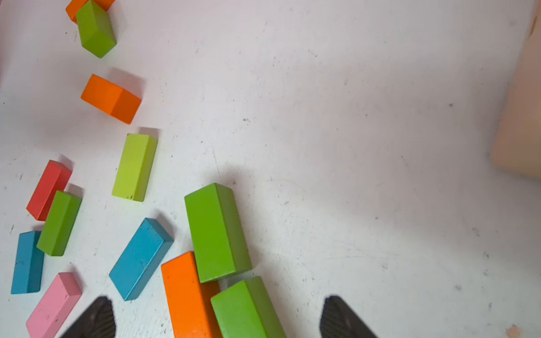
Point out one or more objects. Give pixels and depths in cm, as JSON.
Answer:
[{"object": "orange block", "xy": [190, 303], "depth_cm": 21.3}]

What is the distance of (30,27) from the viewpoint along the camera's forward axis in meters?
0.436

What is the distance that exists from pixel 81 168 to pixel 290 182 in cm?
24.6

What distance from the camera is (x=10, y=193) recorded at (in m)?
0.356

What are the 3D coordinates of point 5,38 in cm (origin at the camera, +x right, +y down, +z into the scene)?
(-48.2, -22.1, 46.1)

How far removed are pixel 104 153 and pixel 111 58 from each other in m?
0.119

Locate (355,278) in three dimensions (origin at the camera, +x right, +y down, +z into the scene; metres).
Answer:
(0.051, 0.064, 0.212)

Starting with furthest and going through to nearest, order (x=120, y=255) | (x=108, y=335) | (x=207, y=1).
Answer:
(x=207, y=1), (x=120, y=255), (x=108, y=335)

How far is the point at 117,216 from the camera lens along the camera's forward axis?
0.945 ft

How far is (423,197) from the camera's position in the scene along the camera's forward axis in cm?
20.9

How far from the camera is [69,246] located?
30.1 centimetres

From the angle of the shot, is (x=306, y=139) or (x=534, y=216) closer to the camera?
(x=534, y=216)

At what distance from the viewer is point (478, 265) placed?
0.639 feet

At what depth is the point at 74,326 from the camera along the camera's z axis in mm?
76

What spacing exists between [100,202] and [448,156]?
305mm

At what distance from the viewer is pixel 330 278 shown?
0.710ft

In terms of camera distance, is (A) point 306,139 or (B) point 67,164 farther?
(B) point 67,164

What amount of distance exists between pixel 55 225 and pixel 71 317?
87 mm
